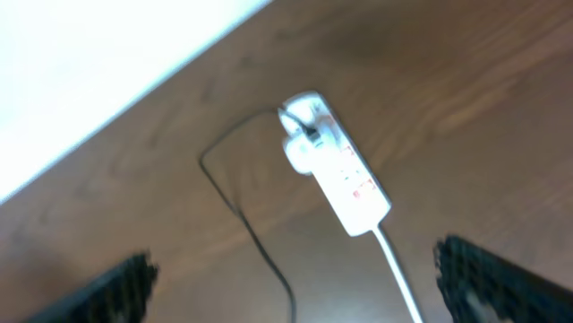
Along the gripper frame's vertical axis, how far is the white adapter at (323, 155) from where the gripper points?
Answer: 8.1 centimeters down
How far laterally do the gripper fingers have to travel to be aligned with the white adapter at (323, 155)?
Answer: 5.0 centimeters right
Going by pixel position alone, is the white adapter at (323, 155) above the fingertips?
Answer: yes
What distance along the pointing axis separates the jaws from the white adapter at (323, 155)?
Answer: 27.5 centimeters
